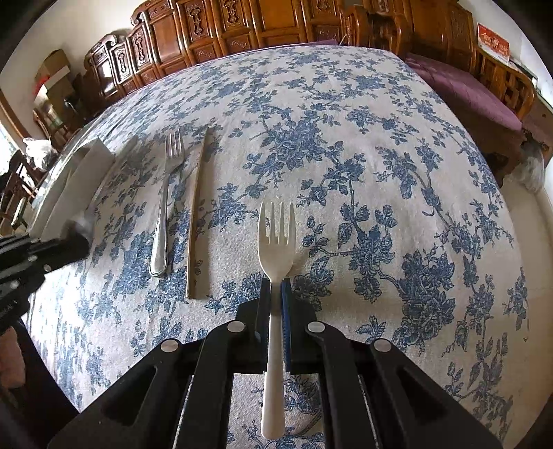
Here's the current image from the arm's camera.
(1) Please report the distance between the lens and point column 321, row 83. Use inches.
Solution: about 10.1 in
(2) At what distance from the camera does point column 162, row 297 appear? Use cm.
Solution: about 14.3 cm
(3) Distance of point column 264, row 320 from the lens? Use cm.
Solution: about 8.3 cm
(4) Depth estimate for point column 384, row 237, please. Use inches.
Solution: about 5.3 in
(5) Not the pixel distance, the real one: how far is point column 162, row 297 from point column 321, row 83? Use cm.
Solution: about 33.7 cm
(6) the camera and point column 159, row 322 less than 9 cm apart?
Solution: no
